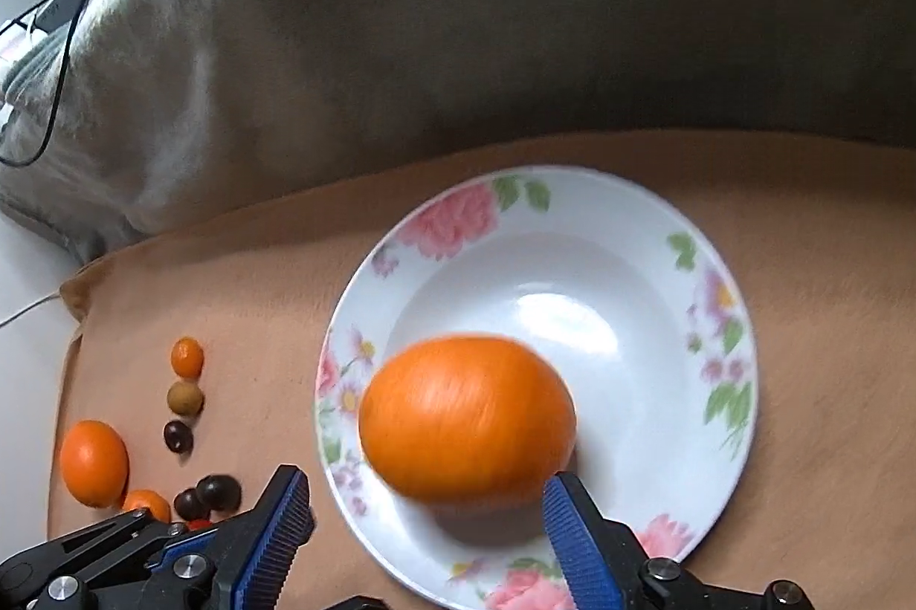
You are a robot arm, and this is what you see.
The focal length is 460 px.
Judging sizes from this photo as if everything were the same distance away, would you underestimate or overestimate the size of the small orange @ (94, 463) relative to the large orange @ (467, 419)? Return JSON. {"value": "underestimate"}
Is a small leftward camera yaw a good way to centre the small orange @ (94, 463)? Return JSON. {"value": "yes"}
Which way should the small orange @ (94, 463) slide to reach the nearer side edge of the photo, left or right? Return JSON. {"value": "left"}
